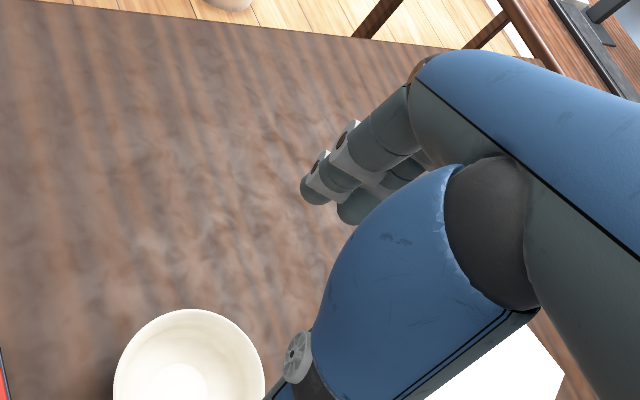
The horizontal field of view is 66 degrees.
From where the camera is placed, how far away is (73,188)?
19.16 inches

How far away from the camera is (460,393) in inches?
24.64

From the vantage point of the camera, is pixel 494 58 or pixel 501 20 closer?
pixel 494 58

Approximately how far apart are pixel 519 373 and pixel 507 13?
1278 mm

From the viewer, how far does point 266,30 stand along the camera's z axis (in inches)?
30.43

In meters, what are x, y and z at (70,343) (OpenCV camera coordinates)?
(-0.215, 0.123, 0.421)

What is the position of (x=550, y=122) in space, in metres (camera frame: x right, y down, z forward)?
(0.052, -0.017, 0.110)

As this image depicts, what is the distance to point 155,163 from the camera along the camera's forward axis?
0.55 metres

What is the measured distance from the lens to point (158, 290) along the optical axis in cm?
48.4

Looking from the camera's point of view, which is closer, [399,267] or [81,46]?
[399,267]

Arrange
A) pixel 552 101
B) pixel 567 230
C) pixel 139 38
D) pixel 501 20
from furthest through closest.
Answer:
pixel 501 20
pixel 139 38
pixel 552 101
pixel 567 230

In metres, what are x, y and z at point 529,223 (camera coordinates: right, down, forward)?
(0.044, 0.005, 0.102)

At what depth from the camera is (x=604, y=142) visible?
0.311ft

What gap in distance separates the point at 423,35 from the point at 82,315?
8.612ft

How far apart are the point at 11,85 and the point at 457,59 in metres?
0.50

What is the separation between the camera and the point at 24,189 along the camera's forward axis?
46.1 centimetres

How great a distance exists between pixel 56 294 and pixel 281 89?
0.42 meters

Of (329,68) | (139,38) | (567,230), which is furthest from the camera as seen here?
(329,68)

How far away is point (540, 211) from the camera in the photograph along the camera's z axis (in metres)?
0.10

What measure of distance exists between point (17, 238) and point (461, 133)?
0.43m

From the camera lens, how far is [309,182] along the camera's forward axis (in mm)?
292

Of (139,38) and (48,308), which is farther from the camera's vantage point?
(139,38)
